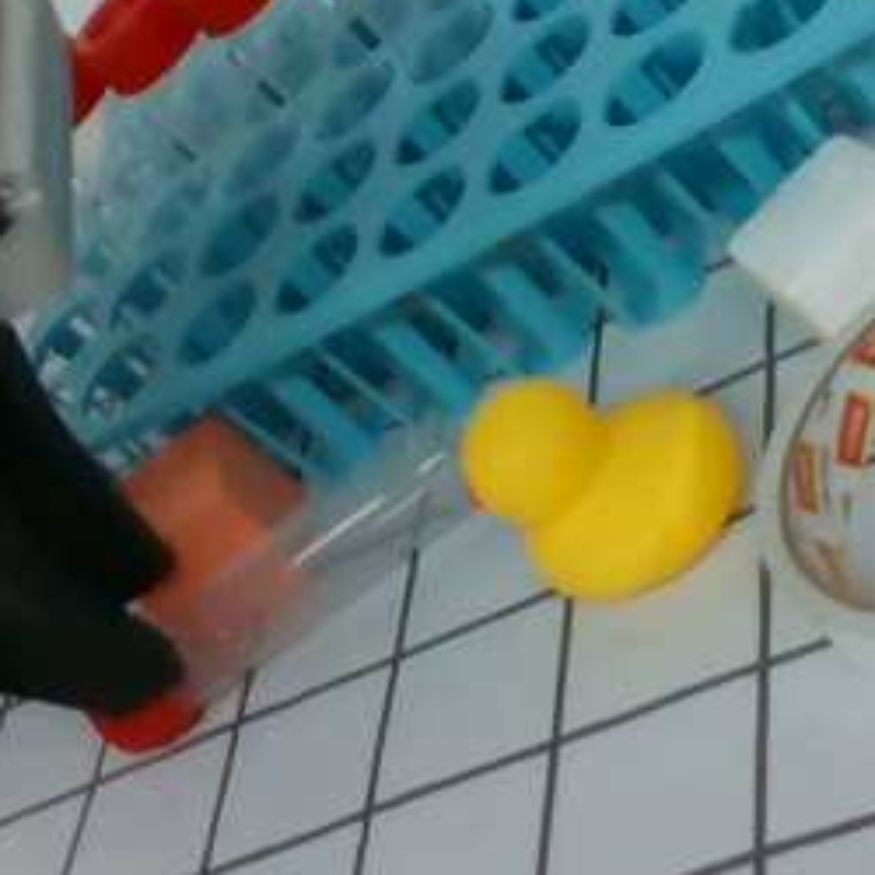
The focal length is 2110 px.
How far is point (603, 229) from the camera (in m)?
0.41
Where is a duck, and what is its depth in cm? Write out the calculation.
Pixel: (617, 491)
Edges: (589, 596), (608, 411)
Span in the image = √((608 − 589)² + (596 − 411)²) = 186 px
True span ≈ 3.3 cm
Depth = focal length × true span / span in the image = 2110 × 3.3 / 186 = 37.4 cm
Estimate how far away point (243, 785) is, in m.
0.42
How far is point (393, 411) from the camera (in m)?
0.45
